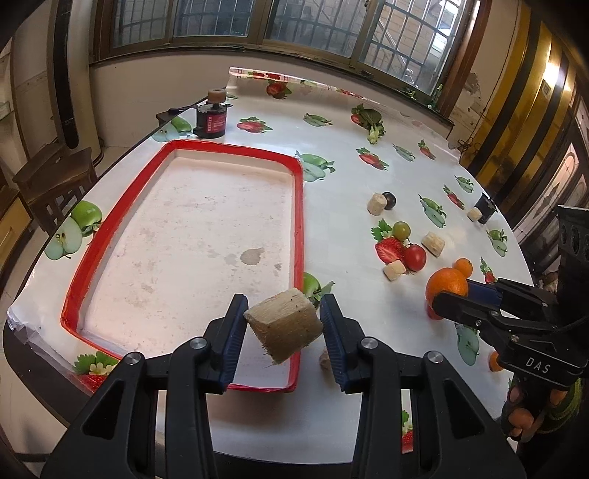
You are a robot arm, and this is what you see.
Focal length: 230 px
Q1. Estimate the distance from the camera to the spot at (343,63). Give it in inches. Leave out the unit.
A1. 41.7

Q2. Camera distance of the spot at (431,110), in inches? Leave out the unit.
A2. 41.2

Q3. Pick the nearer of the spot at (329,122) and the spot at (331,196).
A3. spot at (331,196)

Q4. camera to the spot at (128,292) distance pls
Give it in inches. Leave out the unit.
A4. 6.9

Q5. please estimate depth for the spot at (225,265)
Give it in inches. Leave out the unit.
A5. 8.6

